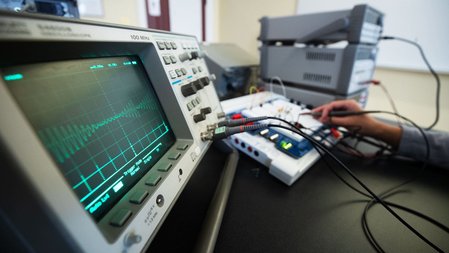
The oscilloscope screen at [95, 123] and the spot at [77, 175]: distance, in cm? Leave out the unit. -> 4.1
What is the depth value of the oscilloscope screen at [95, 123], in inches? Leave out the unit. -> 7.0
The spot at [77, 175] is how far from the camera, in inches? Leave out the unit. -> 6.2
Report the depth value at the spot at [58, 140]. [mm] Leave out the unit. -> 152
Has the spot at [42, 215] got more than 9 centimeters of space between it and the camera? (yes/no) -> yes
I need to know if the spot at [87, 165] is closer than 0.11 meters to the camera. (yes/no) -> no
